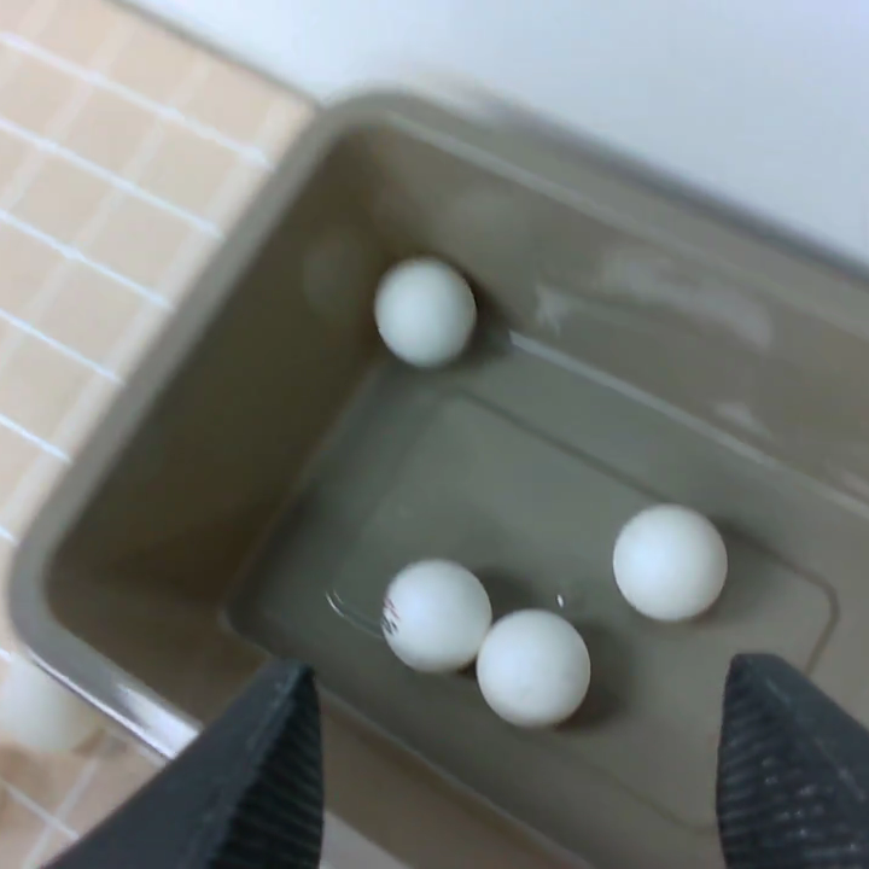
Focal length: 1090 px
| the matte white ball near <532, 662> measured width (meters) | 0.04 |
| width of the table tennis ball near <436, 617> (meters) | 0.04 |
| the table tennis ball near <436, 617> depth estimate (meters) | 0.39 |
